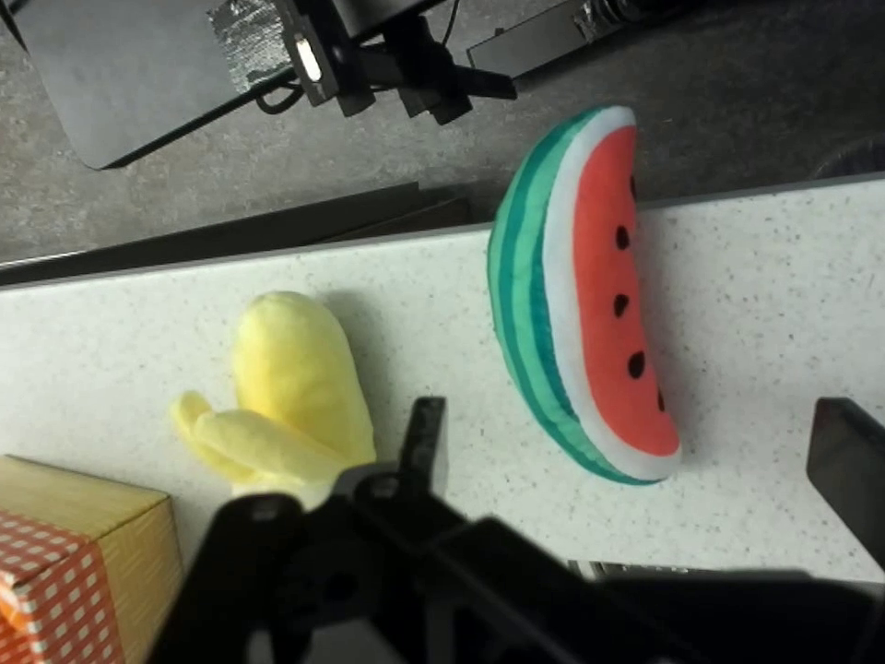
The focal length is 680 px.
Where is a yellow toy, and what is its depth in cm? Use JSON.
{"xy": [300, 370], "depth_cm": 26.8}
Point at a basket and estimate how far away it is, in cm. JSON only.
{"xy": [83, 600], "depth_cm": 32.0}
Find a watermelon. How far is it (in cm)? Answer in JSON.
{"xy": [589, 296], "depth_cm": 21.3}
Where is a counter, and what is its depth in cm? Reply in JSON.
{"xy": [825, 296], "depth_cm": 23.1}
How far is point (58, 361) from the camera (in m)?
0.386
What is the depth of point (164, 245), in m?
0.608
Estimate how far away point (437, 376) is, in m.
0.296
